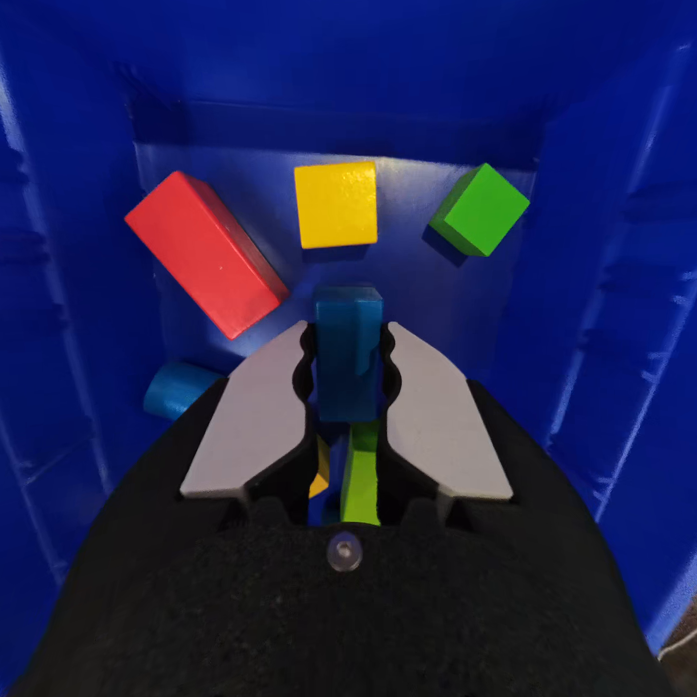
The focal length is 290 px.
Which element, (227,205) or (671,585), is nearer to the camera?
(671,585)

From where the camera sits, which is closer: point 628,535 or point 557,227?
point 628,535

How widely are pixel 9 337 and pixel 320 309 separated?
98 mm

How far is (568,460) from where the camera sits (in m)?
0.118

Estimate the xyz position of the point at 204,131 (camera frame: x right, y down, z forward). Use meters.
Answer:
(-0.064, -0.096, 0.130)

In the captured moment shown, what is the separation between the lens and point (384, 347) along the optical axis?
0.387ft

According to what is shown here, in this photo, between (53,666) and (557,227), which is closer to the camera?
(53,666)

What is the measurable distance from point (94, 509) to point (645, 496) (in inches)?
8.07

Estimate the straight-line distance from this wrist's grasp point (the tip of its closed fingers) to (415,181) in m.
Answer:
0.076

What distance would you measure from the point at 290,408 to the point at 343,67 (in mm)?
114

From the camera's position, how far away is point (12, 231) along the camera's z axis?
0.089 meters

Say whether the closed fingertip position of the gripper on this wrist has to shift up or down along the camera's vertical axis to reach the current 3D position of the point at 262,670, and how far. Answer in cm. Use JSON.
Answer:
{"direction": "down", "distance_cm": 5.1}

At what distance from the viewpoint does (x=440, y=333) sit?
0.162m

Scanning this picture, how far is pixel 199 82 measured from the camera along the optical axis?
0.112m

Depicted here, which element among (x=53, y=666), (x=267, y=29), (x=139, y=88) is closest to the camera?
(x=53, y=666)

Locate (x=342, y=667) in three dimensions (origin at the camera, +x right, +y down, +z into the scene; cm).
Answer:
(-0.1, 4.2, 3.8)

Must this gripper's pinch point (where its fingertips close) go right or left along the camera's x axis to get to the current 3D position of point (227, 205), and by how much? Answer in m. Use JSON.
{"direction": "left", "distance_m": 0.057}

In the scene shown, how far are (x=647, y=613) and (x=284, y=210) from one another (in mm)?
200

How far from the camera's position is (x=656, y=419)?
8.9 cm

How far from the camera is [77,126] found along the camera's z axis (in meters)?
0.104

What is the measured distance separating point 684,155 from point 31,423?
0.712 feet

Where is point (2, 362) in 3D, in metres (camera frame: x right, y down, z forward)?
(-0.105, 0.004, 0.089)

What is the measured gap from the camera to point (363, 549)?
1.96 inches

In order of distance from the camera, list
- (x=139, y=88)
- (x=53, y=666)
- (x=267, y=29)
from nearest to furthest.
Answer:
(x=53, y=666), (x=267, y=29), (x=139, y=88)

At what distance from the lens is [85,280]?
11.2 cm

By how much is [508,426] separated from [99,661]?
0.286ft

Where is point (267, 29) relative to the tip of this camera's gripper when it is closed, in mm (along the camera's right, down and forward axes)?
(-23, -83, -59)
